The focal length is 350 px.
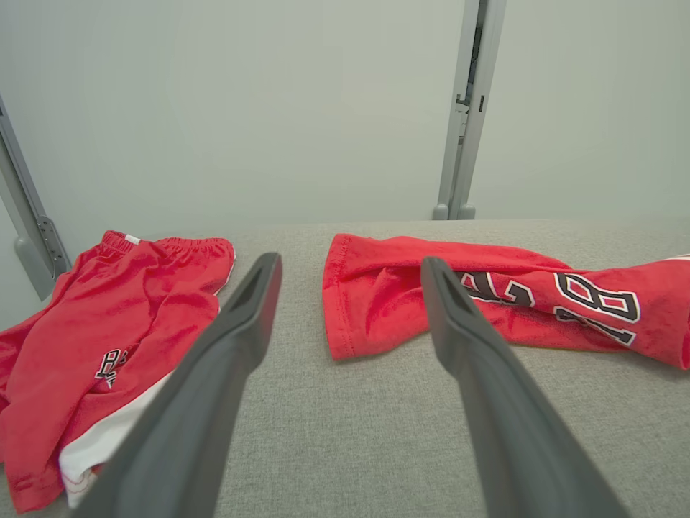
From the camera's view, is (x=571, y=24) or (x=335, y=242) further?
(x=571, y=24)

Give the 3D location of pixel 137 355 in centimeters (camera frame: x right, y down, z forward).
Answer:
(-14.7, 6.8, 24.6)

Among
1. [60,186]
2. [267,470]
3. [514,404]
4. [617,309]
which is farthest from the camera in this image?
[60,186]

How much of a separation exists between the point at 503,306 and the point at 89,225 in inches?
37.34

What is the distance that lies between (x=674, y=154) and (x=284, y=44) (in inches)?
38.71

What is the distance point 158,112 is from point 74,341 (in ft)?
2.061

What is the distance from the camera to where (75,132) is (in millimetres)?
733

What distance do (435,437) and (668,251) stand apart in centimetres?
42.8

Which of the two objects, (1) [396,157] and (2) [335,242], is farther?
(1) [396,157]

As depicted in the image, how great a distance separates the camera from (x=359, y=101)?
2.474 feet

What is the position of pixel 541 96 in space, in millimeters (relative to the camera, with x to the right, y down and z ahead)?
(441, -364, 769)

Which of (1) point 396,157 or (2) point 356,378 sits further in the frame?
(1) point 396,157

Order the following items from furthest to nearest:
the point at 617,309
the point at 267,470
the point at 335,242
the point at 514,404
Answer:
the point at 335,242, the point at 617,309, the point at 267,470, the point at 514,404

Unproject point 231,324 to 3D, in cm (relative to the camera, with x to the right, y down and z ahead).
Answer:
(-2.5, 1.4, 7.7)

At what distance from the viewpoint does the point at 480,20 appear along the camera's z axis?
69.8 centimetres

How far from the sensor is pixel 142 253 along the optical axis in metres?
0.353

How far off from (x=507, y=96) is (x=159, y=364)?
33.00 inches

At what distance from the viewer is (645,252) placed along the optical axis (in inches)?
17.18

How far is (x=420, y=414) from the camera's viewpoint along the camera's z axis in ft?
0.811

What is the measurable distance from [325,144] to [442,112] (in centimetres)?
27.2

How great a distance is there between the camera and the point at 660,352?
26.4cm

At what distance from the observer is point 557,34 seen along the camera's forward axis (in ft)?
2.314

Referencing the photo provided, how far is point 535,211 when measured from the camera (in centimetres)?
91.7
